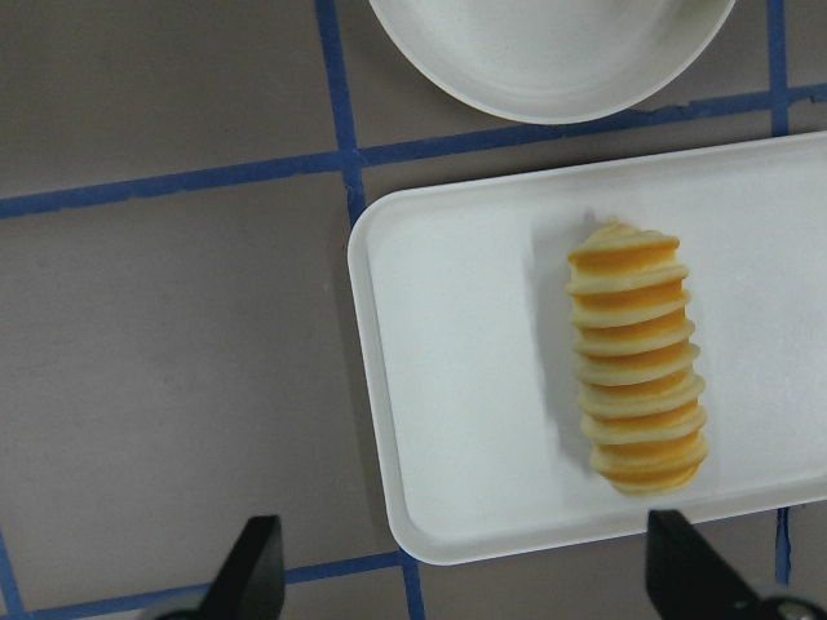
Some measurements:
**Question:** How far ahead of the fingertips is the plate at [460, 270], measured along the gripper's pointing direction?
**Answer:** 7.2 in.

**Question:** what's the in-plane offset to the plate at [460, 270] from the tool tip's line
**Answer:** 0.5 in right, 2.4 in up.

